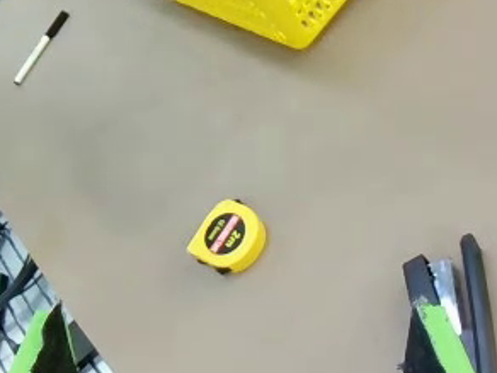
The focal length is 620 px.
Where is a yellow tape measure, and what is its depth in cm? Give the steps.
Location: (228, 241)
Edge pixels: (213, 266), (249, 210)
Size in pixels = √((249 - 213)² + (266 - 210)²) = 67 px
Actual size ≈ 5.6 cm
Depth = focal length · actual size / size in pixels = 620 · 5.6 / 67 = 51.8 cm
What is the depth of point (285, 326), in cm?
46.9
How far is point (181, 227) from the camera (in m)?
0.58
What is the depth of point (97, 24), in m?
0.87
